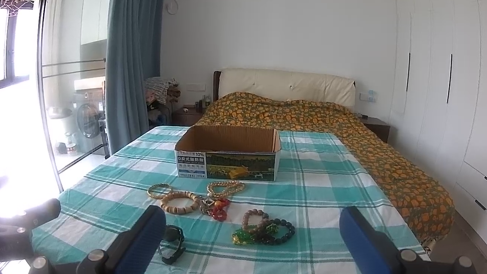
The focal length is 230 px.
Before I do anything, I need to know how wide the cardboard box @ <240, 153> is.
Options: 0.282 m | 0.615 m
0.282 m

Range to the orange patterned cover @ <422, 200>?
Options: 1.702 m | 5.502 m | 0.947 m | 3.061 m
0.947 m

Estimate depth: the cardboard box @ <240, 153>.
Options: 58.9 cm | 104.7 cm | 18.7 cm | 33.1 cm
58.9 cm

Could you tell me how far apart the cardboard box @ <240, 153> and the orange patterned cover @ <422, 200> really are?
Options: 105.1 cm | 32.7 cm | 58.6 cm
105.1 cm

